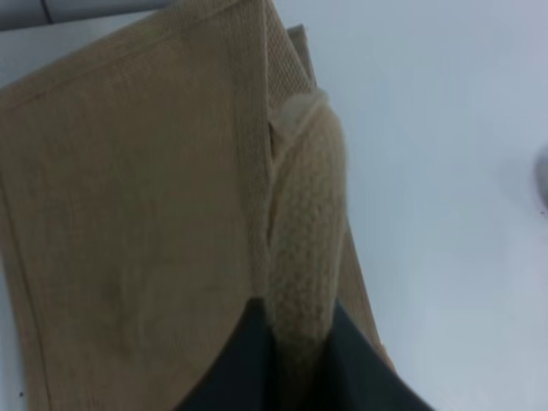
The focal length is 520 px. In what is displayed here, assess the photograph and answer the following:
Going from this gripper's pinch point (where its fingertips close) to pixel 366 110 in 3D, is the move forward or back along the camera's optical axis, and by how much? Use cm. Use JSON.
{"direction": "forward", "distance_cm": 21.9}

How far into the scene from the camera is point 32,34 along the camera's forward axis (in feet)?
1.06

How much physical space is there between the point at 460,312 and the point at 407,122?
132 mm

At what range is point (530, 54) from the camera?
14.58 inches

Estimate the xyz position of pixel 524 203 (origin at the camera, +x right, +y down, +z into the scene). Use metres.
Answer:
(0.170, -0.004, 0.362)

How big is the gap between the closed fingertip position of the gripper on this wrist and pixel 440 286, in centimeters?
24.6

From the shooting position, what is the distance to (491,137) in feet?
1.18

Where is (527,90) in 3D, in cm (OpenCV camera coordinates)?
(17.5, -8.3, 36.8)

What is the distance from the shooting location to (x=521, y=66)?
1.208ft

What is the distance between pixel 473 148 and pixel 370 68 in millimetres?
89

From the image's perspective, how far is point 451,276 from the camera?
34.7 centimetres

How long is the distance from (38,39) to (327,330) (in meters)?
0.30

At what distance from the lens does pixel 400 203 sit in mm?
344

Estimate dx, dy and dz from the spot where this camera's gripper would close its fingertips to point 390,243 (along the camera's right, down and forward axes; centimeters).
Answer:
(7.0, -0.7, 21.7)

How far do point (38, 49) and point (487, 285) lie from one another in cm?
32.6

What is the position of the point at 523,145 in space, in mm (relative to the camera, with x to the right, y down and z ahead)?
(171, -44, 365)

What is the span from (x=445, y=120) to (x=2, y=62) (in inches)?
11.17

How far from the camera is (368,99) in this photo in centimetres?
34.3

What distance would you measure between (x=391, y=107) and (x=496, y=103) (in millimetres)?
77

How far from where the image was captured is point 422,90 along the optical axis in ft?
1.15

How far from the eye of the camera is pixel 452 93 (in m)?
0.36
